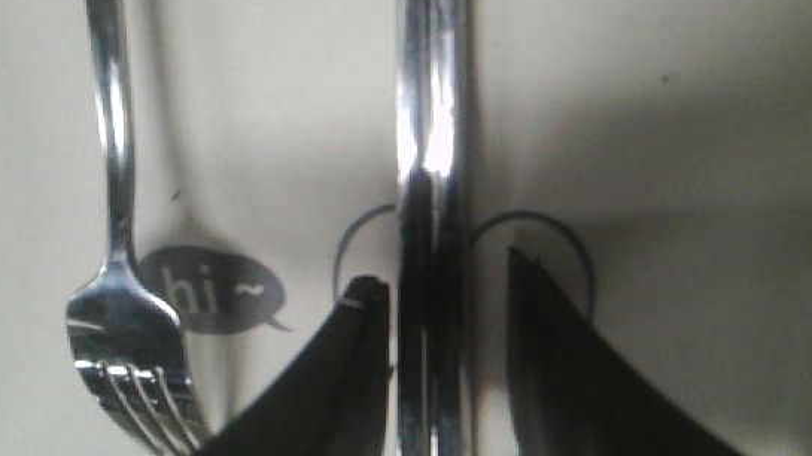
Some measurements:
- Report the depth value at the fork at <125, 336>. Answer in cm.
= 13.5
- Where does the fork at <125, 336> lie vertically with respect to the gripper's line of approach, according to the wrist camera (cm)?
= 1.2 down
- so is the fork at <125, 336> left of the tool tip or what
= yes
